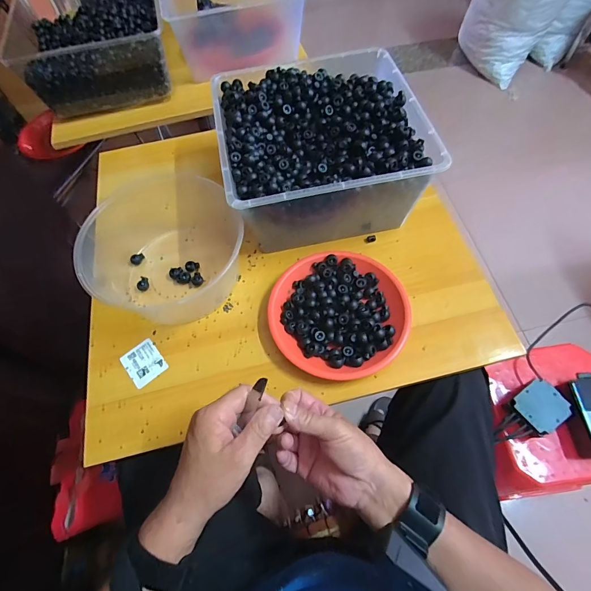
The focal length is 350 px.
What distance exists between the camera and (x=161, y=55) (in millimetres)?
687

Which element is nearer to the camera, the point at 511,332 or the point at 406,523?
the point at 406,523

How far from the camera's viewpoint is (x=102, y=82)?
0.696m

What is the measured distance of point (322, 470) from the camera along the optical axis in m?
0.361

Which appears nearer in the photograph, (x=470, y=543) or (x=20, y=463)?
(x=470, y=543)

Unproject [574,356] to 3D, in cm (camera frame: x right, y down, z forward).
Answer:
(54.1, 11.8, 68.2)

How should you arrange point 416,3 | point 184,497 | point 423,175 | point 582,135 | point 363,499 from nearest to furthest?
1. point 184,497
2. point 363,499
3. point 423,175
4. point 582,135
5. point 416,3

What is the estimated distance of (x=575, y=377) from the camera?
64.9cm

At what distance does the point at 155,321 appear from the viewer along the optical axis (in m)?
0.531

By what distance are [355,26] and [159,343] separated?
261.4cm

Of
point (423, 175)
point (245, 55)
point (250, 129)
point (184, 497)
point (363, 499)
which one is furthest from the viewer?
point (245, 55)

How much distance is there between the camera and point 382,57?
58.0 cm

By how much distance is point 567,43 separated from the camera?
134.2cm

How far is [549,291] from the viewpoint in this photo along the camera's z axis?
1054mm

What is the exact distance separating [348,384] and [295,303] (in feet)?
0.438

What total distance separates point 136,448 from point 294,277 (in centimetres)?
31.0

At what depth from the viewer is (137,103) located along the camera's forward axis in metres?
0.751

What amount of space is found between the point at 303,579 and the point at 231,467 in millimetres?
171

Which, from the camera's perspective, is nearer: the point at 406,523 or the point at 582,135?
the point at 406,523

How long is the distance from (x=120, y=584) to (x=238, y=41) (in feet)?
3.354

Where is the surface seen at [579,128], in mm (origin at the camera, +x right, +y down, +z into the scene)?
(989, -581, 1229)

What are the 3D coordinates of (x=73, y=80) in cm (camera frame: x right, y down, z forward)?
(-42.8, -41.4, 67.9)

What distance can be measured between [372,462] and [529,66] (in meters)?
1.696
